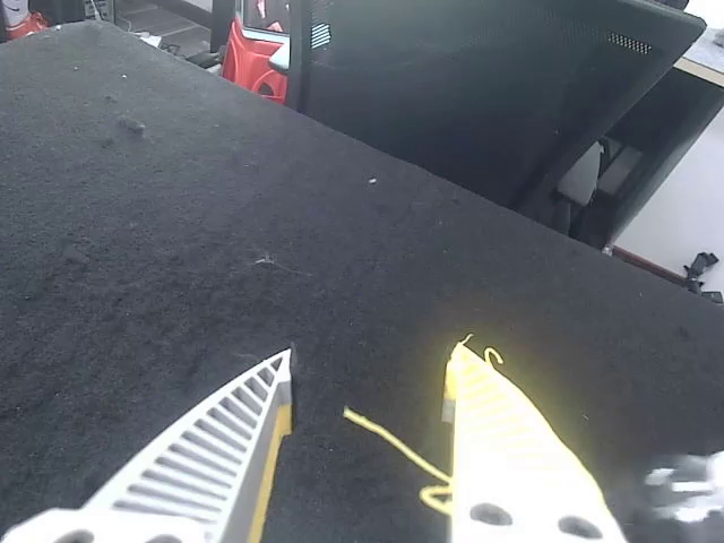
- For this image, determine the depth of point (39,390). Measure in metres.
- 0.25 m
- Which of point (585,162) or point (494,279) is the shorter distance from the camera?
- point (494,279)
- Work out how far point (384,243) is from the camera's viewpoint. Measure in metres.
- 0.41 m
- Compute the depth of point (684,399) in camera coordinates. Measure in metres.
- 0.37 m
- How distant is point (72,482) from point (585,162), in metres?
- 0.91 m
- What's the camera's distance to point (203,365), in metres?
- 0.29 m
